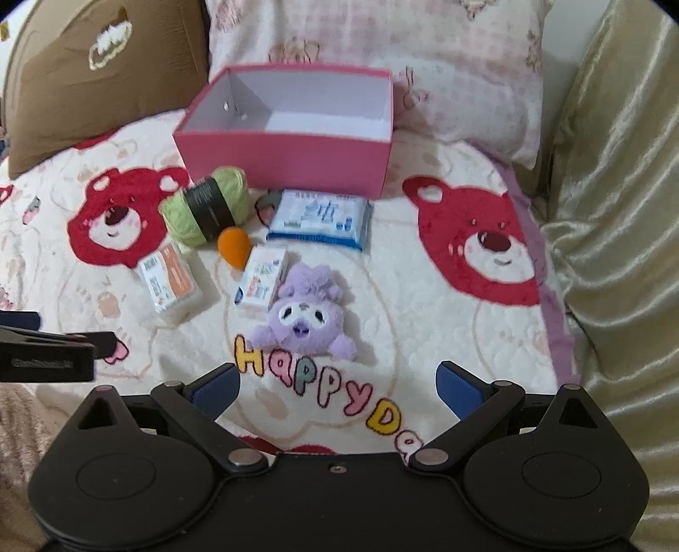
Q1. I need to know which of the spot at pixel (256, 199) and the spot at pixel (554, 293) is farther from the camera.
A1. the spot at pixel (256, 199)

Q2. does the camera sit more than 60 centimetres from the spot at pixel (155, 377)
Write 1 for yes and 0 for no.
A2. 0

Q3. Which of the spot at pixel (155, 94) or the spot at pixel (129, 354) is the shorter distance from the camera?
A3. the spot at pixel (129, 354)

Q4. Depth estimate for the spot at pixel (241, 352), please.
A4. roughly 28.1 centimetres

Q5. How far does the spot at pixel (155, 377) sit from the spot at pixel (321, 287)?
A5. roughly 18.5 centimetres

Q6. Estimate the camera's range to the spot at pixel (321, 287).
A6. roughly 29.2 centimetres

